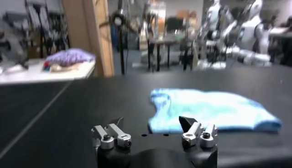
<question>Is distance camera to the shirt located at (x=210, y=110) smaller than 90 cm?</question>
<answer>Yes</answer>
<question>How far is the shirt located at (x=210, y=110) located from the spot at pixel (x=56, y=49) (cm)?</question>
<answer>387.9 cm</answer>
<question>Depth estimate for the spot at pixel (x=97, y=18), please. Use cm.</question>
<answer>105.9 cm</answer>
